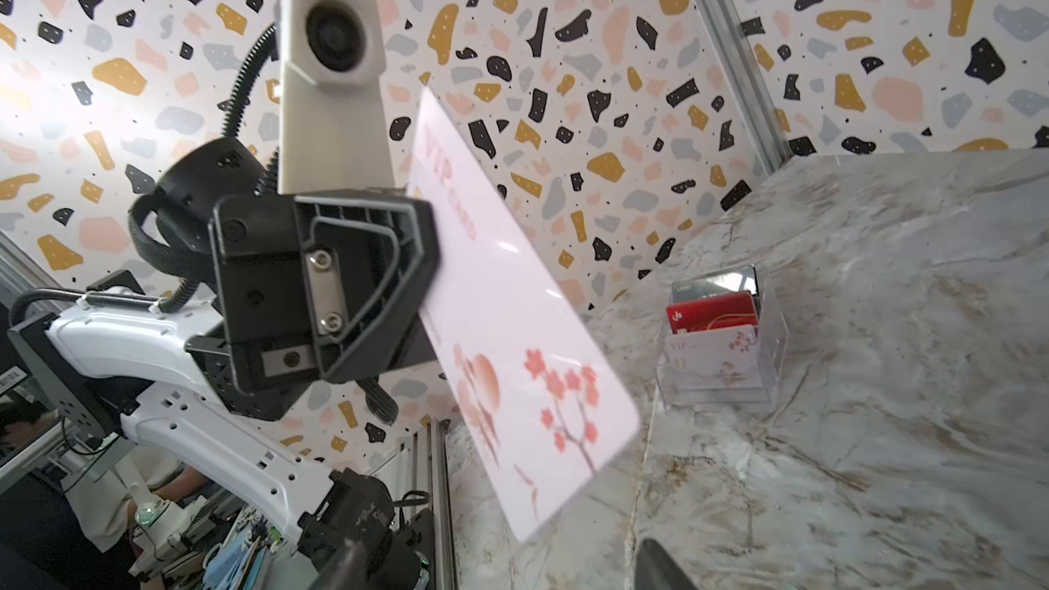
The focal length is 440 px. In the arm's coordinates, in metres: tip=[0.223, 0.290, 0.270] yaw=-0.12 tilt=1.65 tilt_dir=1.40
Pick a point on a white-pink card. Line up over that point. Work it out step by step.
White-pink card: pixel (545, 404)
Where the gripper would land: below the image
Gap right in the image ≈ 0.026 m
Gap up in the image ≈ 0.006 m
Image right, in the arm's axes = (cos(yaw), sin(yaw)) = (cos(-0.12), sin(-0.12)) = (0.993, -0.120)
Image up, in the arm's axes = (-sin(yaw), cos(yaw)) = (0.120, 0.993)
Move = gap right × image right + gap up × image up = 0.026 × (0.993, -0.120) + 0.006 × (0.120, 0.993) = (0.027, 0.003) m
New position = tip + move = (0.223, 0.290) + (0.027, 0.003) = (0.250, 0.293) m
Distance to move = √(0.027² + 0.003²) = 0.027 m
Lined up already (within 0.02 m)? 0.027 ≥ 0.02, so no
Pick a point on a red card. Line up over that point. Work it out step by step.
Red card: pixel (728, 309)
Where the gripper would land: below the image
Gap right in the image ≈ 0.152 m
Gap up in the image ≈ 0.330 m
Image right, in the arm's axes = (cos(yaw), sin(yaw)) = (cos(-0.12), sin(-0.12)) = (0.993, -0.120)
Image up, in the arm's axes = (-sin(yaw), cos(yaw)) = (0.120, 0.993)
Move = gap right × image right + gap up × image up = 0.152 × (0.993, -0.120) + 0.330 × (0.120, 0.993) = (0.191, 0.309) m
New position = tip + move = (0.223, 0.290) + (0.191, 0.309) = (0.414, 0.599) m
Distance to move = √(0.191² + 0.309²) = 0.363 m
Lined up already (within 0.02 m)? 0.363 ≥ 0.02, so no
